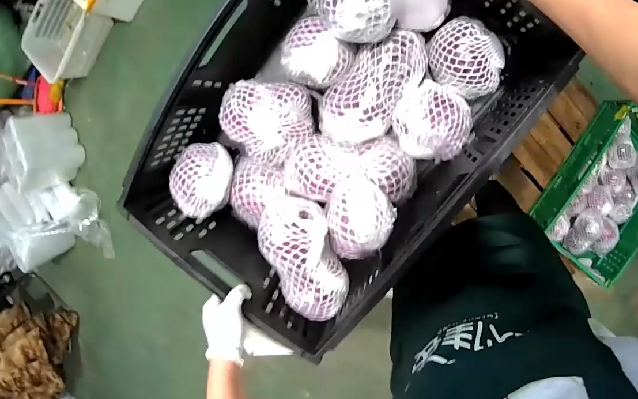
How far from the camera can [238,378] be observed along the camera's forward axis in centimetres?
42.6

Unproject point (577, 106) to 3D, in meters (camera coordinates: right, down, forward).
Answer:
(0.950, -0.378, 1.045)

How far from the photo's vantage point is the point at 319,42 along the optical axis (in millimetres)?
477

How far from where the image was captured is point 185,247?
0.52 m

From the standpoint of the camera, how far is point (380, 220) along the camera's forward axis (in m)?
0.47

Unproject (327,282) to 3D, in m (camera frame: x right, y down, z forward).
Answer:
(0.012, 0.121, 0.515)

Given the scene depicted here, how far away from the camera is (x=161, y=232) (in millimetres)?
504

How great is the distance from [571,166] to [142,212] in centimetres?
127.2

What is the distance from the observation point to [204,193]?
0.55m

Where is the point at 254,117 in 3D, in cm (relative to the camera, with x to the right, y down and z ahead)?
(-9.6, -11.9, 50.3)

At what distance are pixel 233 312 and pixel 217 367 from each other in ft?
0.27

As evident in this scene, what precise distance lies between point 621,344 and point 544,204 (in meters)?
1.05

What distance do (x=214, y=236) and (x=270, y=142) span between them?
195 millimetres

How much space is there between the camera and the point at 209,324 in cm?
46.6

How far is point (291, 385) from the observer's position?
5.471 feet

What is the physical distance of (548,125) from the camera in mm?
1095
